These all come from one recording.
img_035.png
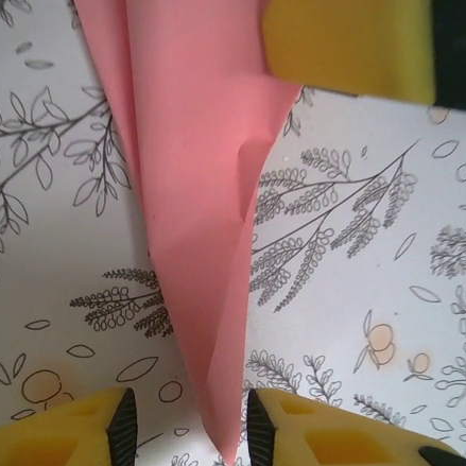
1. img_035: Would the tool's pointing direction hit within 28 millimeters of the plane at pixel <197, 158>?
no
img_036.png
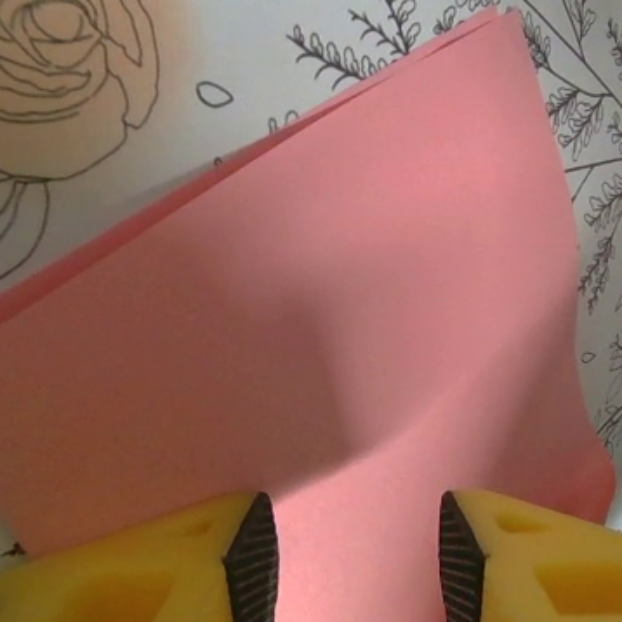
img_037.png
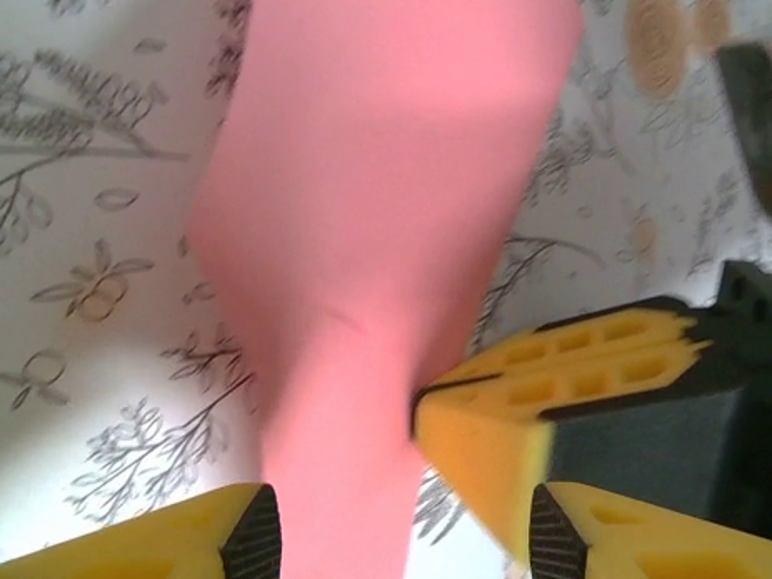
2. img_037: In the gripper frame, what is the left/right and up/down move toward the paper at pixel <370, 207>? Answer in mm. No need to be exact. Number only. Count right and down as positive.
-7, -23
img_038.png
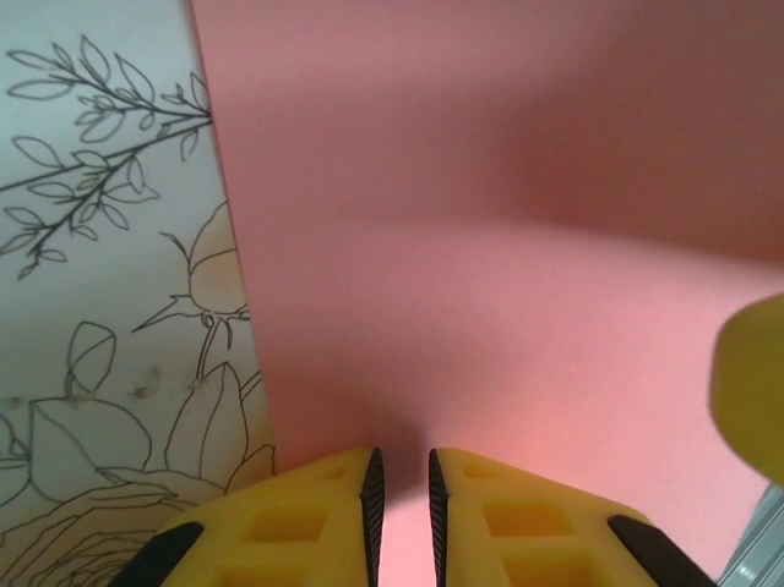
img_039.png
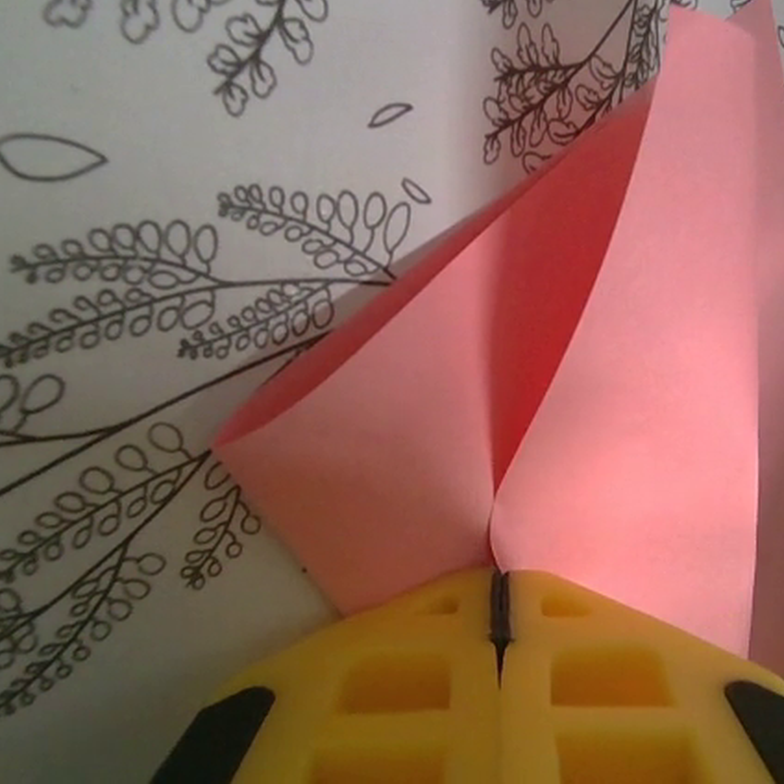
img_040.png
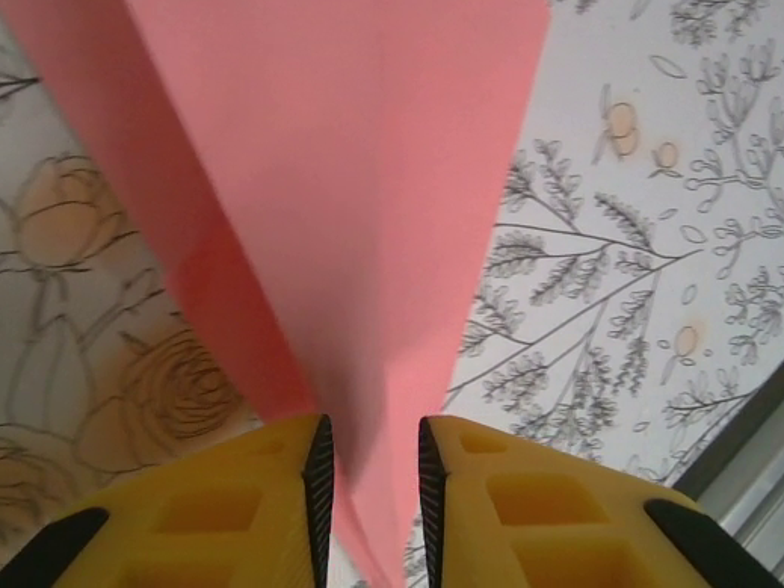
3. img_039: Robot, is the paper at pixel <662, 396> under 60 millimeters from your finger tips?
yes
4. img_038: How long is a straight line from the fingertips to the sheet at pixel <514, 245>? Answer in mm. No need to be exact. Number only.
50
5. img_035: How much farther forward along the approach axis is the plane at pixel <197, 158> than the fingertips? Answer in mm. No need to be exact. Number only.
30
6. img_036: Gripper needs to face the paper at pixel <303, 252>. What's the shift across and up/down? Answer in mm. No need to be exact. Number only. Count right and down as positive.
-7, -35
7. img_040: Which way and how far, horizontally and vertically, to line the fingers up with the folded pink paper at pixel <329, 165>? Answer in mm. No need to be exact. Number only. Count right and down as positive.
-8, -34
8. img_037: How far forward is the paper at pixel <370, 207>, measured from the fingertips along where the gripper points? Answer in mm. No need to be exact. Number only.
65
